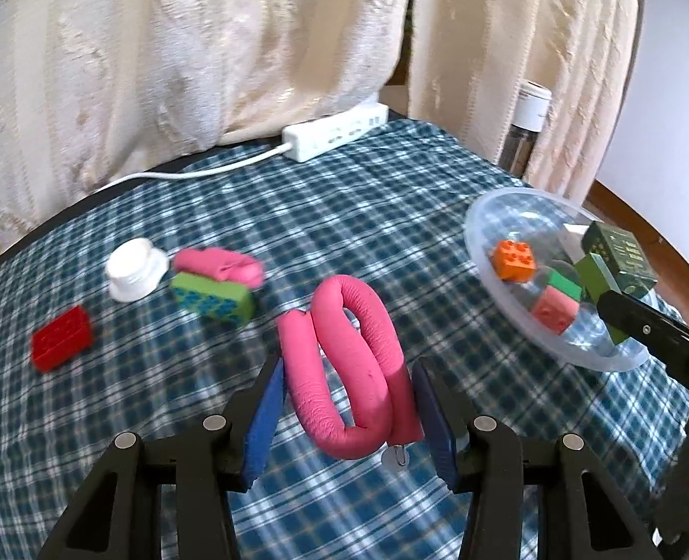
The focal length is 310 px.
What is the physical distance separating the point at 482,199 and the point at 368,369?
0.783 feet

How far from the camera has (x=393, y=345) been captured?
121 mm

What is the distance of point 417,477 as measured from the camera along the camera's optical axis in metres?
0.150

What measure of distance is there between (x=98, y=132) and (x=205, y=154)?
0.167 m

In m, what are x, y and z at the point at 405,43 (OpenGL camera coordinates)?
(0.106, 0.415, -0.429)

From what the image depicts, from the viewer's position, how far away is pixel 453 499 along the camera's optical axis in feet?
0.457

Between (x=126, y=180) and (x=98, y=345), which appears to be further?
(x=126, y=180)

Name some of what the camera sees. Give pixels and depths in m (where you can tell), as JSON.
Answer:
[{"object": "blue plaid cloth", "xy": [255, 221], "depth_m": 0.298}, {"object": "white cap", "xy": [135, 274], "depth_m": 0.224}, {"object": "white power strip", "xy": [335, 132], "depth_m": 0.396}, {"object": "red brick", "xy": [62, 338]}, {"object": "folded pink foam tube", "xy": [347, 368], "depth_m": 0.111}]

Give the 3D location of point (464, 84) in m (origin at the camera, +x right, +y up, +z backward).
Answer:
(0.221, 0.365, -0.470)

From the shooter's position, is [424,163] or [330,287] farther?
[424,163]

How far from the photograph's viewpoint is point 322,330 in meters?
0.121

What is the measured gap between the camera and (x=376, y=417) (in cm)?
10.2

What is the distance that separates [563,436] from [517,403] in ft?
0.437

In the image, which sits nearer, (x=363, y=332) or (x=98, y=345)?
(x=363, y=332)

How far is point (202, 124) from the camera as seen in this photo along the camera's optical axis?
0.335m

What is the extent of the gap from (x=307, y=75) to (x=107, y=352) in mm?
401

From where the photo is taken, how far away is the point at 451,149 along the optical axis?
43.3 cm

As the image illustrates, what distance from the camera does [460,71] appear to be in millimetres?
458
